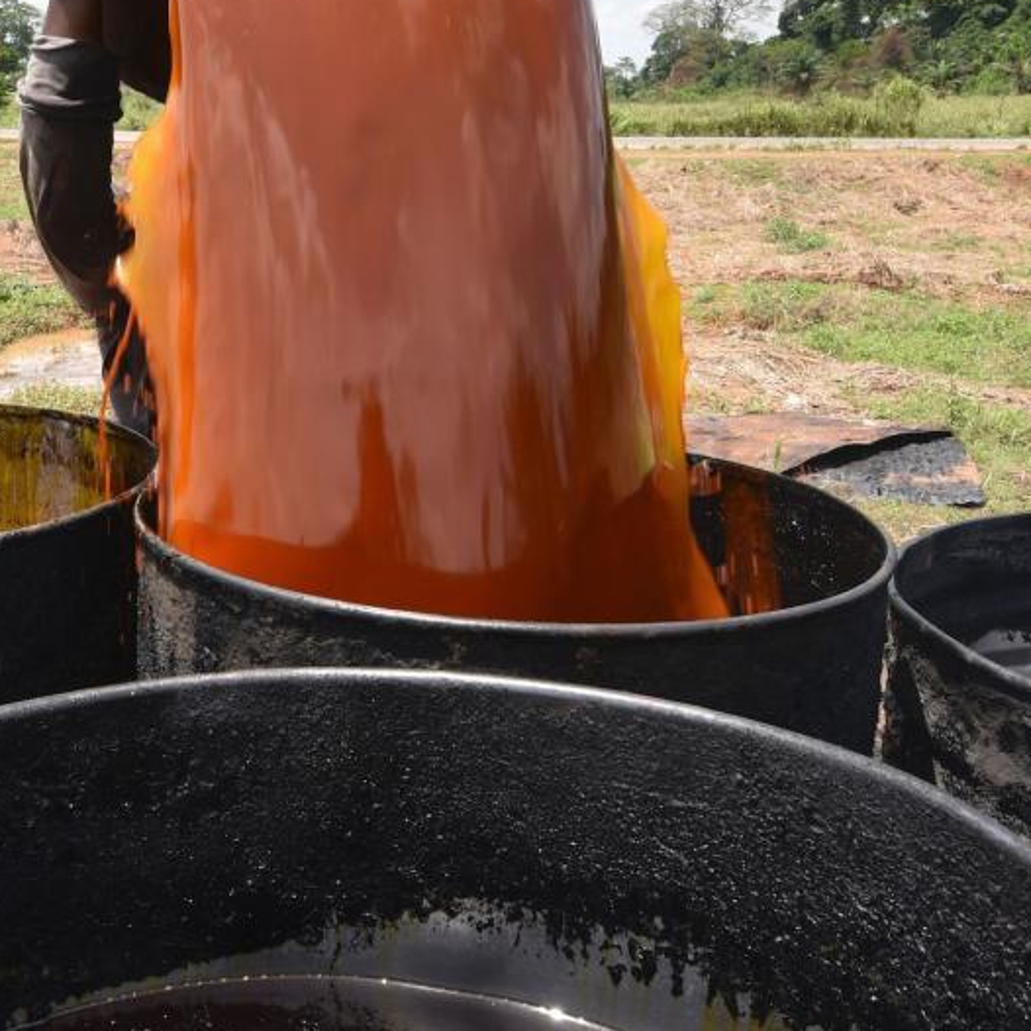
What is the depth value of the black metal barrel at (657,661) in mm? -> 1176
